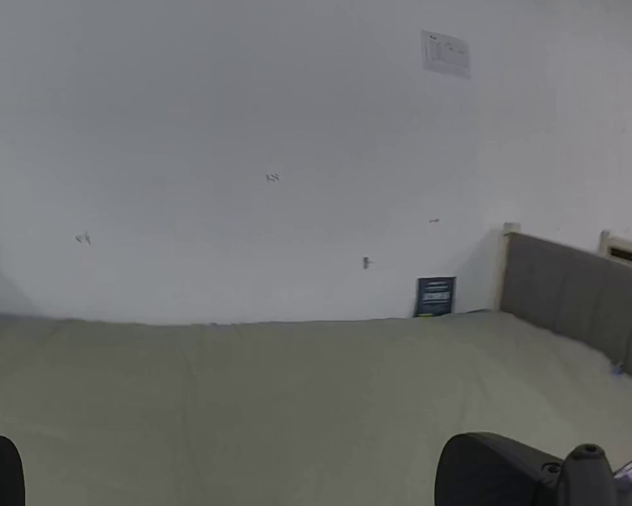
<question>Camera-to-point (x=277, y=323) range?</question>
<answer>~1.242 meters.</answer>
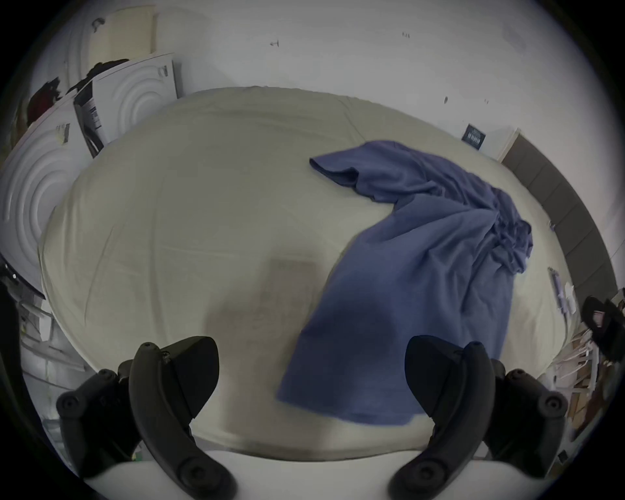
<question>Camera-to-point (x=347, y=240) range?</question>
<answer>~0.210 meters.</answer>
